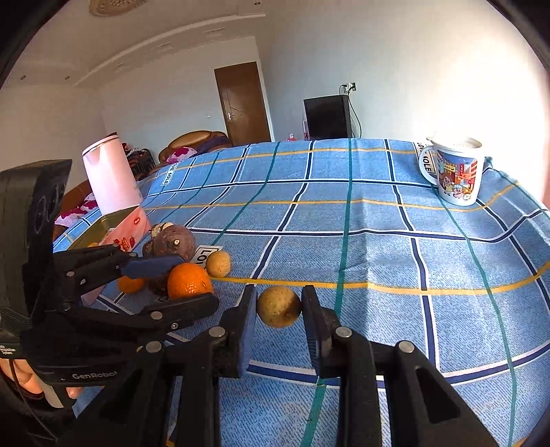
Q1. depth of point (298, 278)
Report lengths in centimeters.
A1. around 18.2 centimetres

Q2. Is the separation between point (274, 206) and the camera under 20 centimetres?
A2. no

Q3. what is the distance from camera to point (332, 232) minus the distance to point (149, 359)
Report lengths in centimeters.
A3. around 17.6 centimetres

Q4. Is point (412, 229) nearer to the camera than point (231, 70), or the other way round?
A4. point (412, 229)

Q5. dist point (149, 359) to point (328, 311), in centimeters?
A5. around 8.1 centimetres

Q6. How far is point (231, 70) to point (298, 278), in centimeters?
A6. around 469.3 centimetres

